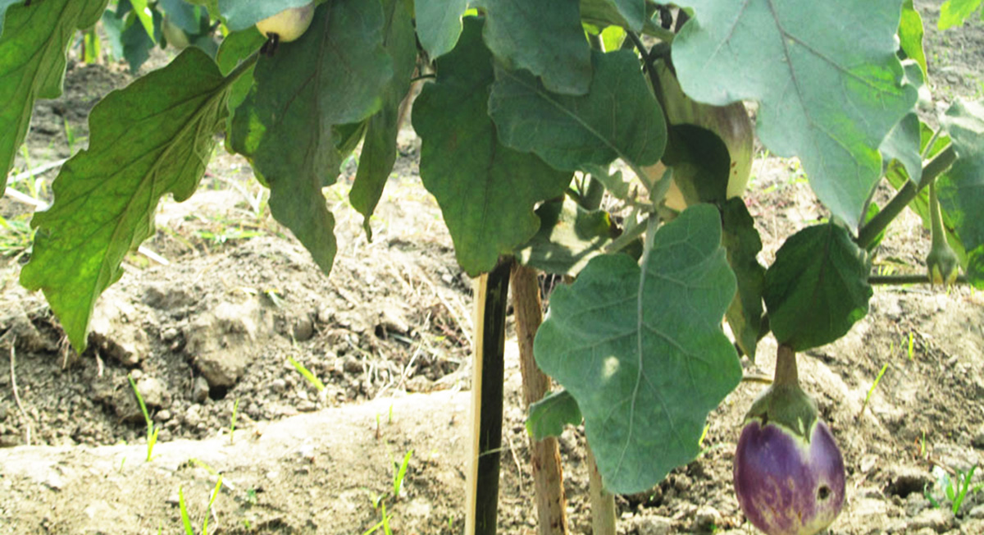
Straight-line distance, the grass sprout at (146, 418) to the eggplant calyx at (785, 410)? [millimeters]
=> 764 mm
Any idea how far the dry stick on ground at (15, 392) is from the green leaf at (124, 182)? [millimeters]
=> 705 mm
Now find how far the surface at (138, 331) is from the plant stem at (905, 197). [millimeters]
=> 961 mm
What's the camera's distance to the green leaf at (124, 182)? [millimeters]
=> 884 mm
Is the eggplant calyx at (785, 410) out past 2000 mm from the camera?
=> No
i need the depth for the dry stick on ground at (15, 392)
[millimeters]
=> 1509 mm
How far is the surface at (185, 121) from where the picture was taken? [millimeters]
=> 877 mm
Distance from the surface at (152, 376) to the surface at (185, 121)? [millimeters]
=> 736 mm
